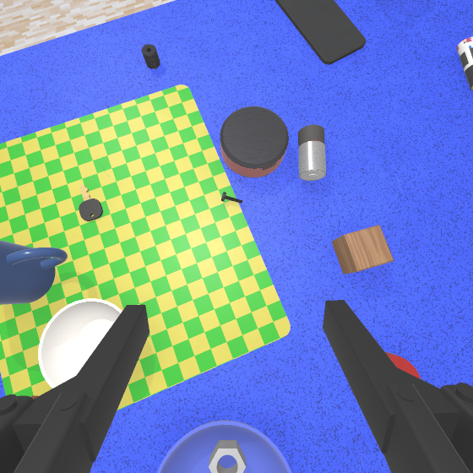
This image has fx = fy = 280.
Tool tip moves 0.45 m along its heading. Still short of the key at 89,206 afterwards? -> Nope.
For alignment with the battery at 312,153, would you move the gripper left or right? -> Right.
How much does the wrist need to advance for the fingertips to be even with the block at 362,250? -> 0.180 m.
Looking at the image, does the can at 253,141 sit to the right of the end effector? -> Yep.
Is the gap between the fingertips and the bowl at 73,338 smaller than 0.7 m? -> Yep.
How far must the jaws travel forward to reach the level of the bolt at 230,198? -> 0.247 m.
